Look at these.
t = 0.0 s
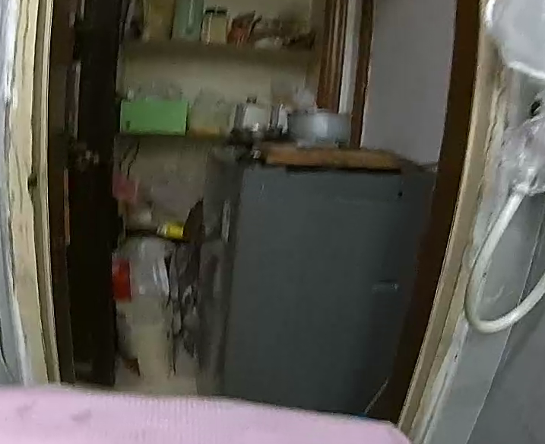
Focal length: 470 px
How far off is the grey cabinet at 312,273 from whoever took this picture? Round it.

43 in.

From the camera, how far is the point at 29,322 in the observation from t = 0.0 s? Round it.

25 in.

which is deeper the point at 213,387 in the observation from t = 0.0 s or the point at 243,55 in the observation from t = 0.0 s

The point at 243,55 in the observation from t = 0.0 s.

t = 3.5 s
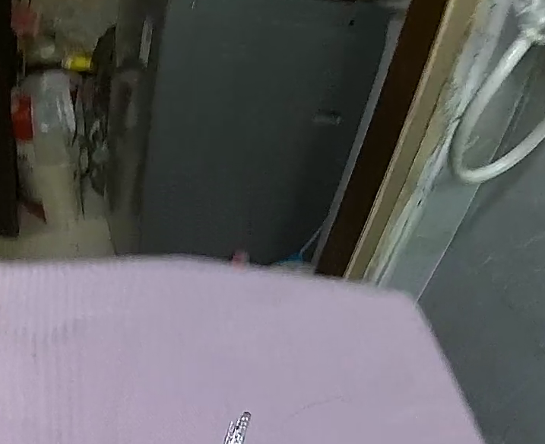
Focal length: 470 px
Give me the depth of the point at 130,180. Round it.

43 in.

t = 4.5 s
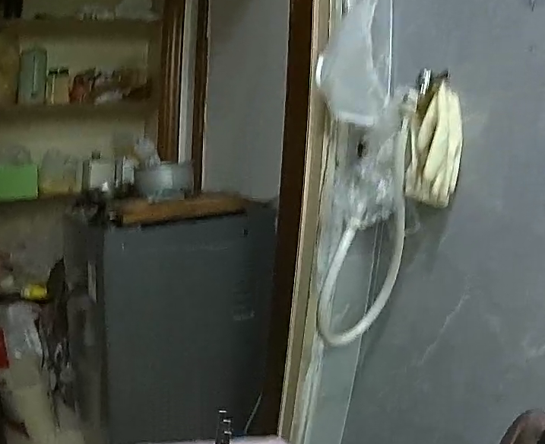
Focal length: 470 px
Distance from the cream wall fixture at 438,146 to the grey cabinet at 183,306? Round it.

29 in.

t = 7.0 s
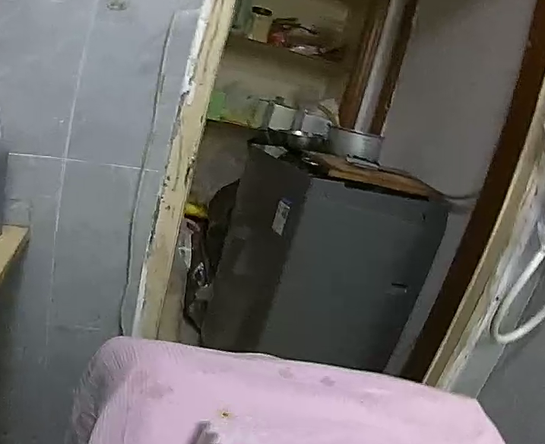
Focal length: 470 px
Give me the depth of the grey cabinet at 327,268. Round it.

49 in.

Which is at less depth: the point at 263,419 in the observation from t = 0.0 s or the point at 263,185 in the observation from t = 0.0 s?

The point at 263,419 in the observation from t = 0.0 s.

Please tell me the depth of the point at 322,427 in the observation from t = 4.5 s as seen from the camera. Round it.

38 in.

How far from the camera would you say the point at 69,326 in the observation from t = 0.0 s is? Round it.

31 in.

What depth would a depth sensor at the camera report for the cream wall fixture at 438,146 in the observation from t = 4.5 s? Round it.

28 in.

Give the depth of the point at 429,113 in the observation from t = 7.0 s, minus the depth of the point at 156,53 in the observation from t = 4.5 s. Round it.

-13 in.

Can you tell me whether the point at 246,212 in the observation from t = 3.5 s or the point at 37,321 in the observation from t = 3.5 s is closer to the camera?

The point at 37,321 in the observation from t = 3.5 s.

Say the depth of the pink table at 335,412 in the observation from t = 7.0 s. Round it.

17 in.

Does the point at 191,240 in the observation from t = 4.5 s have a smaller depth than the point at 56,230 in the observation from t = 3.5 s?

Yes.

